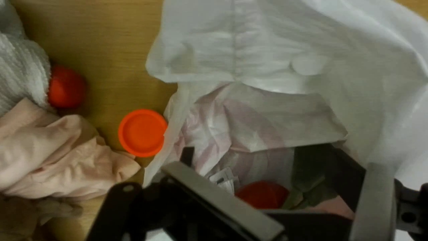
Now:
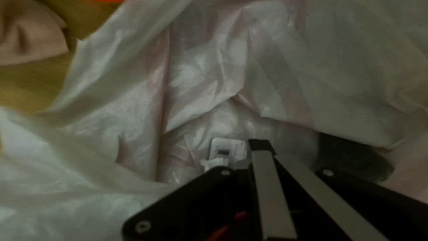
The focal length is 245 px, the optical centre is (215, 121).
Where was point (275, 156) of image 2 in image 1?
on the gripper
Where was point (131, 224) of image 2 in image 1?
on the gripper
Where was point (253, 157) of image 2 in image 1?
on the gripper
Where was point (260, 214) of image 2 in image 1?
on the gripper
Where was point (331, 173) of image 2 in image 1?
on the gripper
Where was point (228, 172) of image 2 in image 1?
on the gripper
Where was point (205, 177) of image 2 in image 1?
on the gripper
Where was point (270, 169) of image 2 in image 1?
on the gripper
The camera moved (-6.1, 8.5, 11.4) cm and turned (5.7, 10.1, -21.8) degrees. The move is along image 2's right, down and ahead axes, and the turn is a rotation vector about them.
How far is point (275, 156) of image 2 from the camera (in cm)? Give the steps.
In image 1: it moves with the camera, so can't triangulate
Depth by eye: about 14.1 cm
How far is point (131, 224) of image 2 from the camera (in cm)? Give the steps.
In image 1: it moves with the camera, so can't triangulate
Depth by eye: about 8.3 cm
